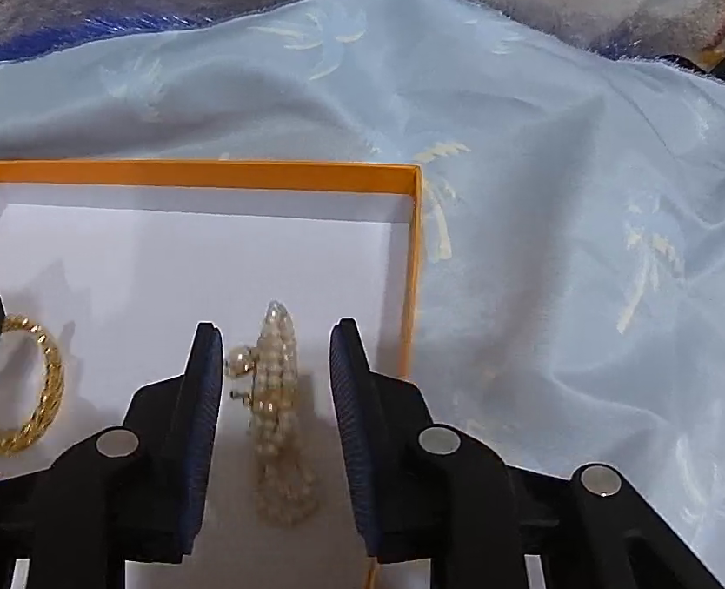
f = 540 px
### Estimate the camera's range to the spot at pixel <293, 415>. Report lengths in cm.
around 16.5 cm

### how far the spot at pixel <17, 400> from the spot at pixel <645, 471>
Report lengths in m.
around 0.222 m

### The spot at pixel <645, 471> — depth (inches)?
around 5.8 in

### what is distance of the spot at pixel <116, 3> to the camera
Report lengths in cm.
around 23.2 cm

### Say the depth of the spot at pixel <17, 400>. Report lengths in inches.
around 6.9 in

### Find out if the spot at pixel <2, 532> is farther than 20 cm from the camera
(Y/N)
N

